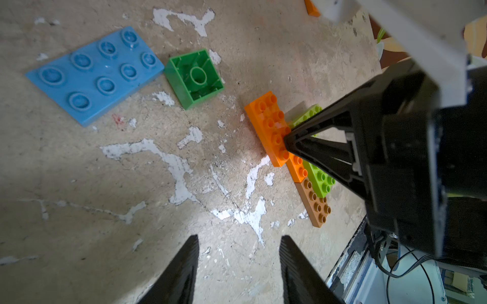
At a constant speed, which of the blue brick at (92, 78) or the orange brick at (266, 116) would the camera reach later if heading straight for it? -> the orange brick
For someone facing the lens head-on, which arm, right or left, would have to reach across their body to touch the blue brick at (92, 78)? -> left
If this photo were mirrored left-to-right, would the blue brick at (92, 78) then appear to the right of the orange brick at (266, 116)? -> yes
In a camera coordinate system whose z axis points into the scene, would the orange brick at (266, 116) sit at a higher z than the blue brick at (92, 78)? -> yes
